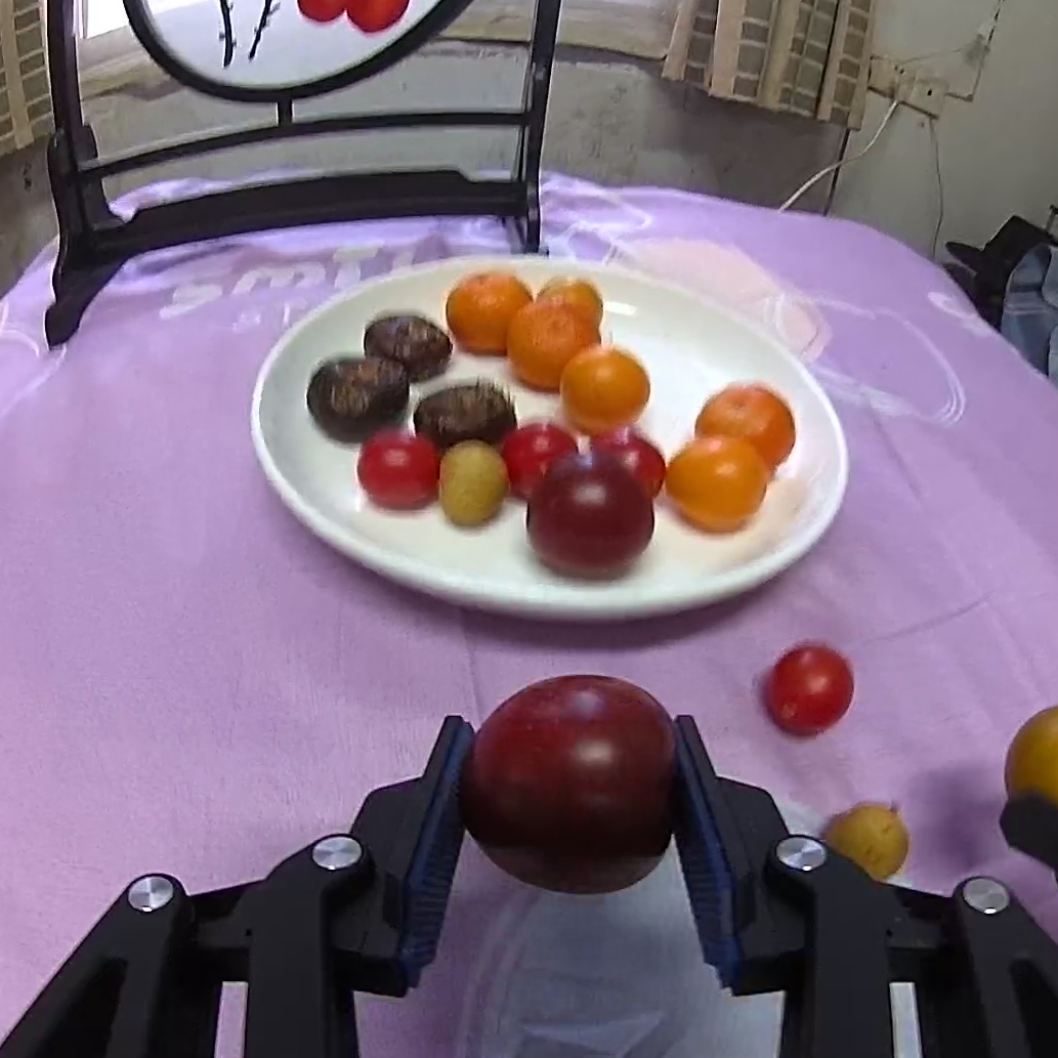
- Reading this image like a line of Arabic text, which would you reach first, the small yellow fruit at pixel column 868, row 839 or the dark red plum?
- The small yellow fruit
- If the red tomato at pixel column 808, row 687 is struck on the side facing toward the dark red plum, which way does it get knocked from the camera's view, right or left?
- Right
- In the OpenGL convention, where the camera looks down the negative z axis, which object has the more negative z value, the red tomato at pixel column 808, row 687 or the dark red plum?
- The red tomato
